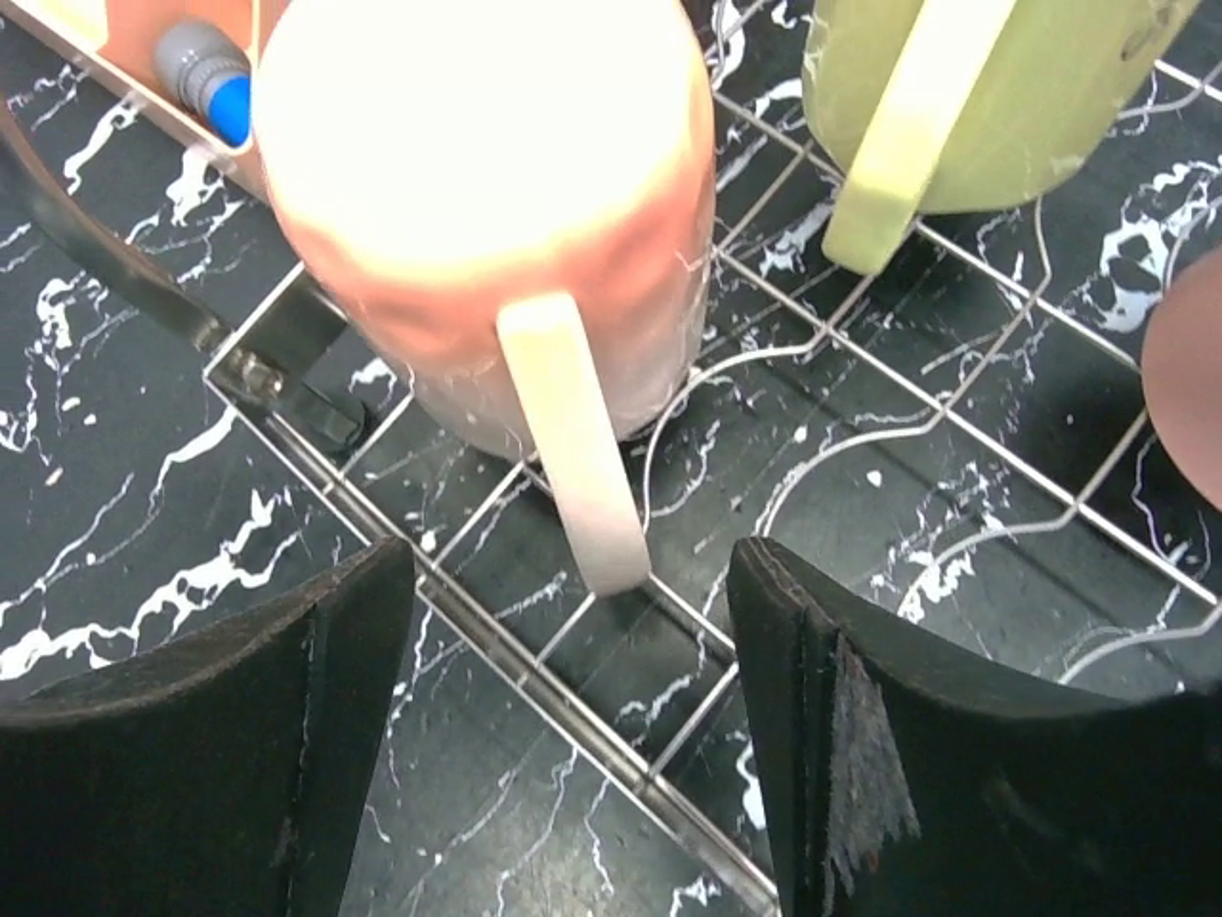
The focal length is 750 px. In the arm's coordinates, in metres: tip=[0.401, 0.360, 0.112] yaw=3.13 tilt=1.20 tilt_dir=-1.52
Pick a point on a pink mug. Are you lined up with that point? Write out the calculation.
Pink mug: at (489, 167)
Going straight down, the gripper lands at: (571, 550)
Gap right in the picture ~ -0.005 m
Gap up in the picture ~ 0.051 m
Picture right, in the arm's axes = (cos(yaw), sin(yaw)) = (cos(3.13), sin(3.13)) = (-1.000, 0.012)
Picture up, in the arm's axes = (-sin(yaw), cos(yaw)) = (-0.012, -1.000)
Move = gap right * picture right + gap up * picture up = -0.005 * (-1.000, 0.012) + 0.051 * (-0.012, -1.000) = (0.004, -0.051) m
Goal = tip + move = (0.401, 0.360) + (0.004, -0.051) = (0.405, 0.309) m
Distance to move = sqrt(0.004**2 + (-0.051)**2) = 0.051 m
Lined up (within 0.02 m)? 0.051 >= 0.02, so no
